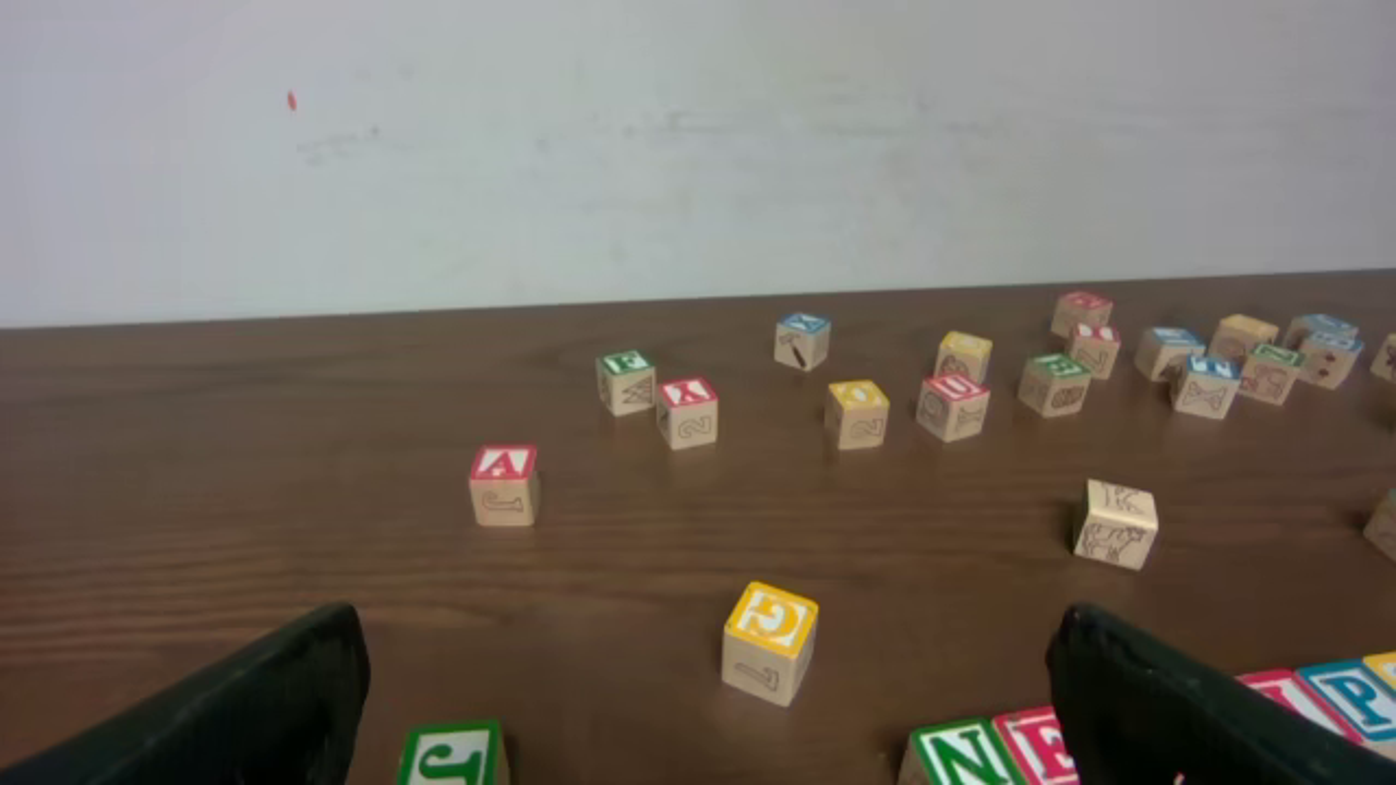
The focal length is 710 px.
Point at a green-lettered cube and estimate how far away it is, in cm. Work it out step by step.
Position in the image: (956, 755)
Edge pixels: (906, 752), (1006, 752)
Size in the image = 1006 - 906 = 100 px
Real size ≈ 3.2 cm
Distance from the camera = focal length × real size / size in the image = 710 × 3.2 / 100 = 22.7 cm
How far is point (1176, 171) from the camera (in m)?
0.632
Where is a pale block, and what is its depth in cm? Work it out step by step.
Position in the image: (856, 404)
Edge pixels: (857, 382), (857, 448)
Size in the image = 448 - 382 = 66 px
Real size ≈ 4.0 cm
Distance from the camera = focal length × real size / size in the image = 710 × 4.0 / 66 = 43.0 cm
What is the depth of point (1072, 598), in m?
0.329
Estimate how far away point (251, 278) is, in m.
0.570
